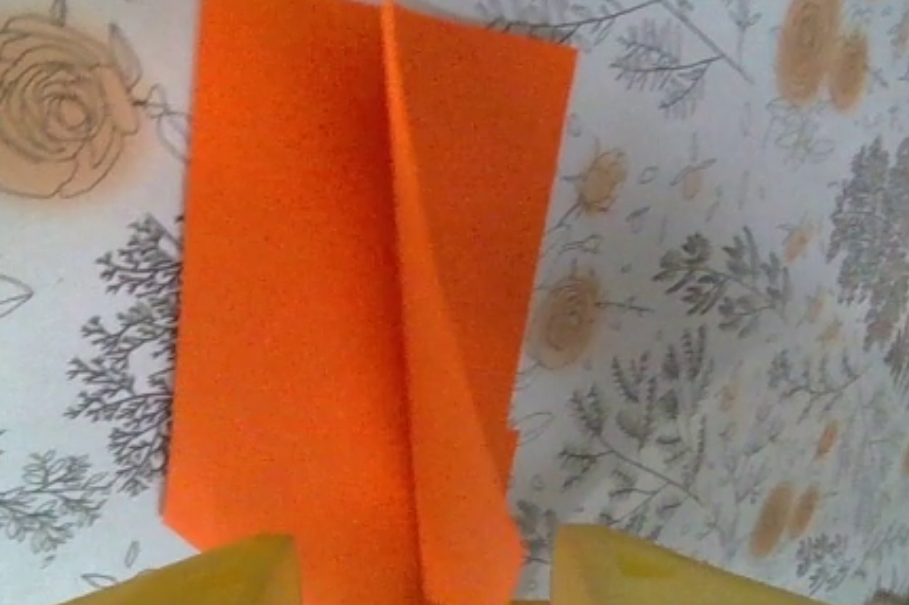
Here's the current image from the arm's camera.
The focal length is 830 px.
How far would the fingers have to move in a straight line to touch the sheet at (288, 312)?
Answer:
approx 75 millimeters
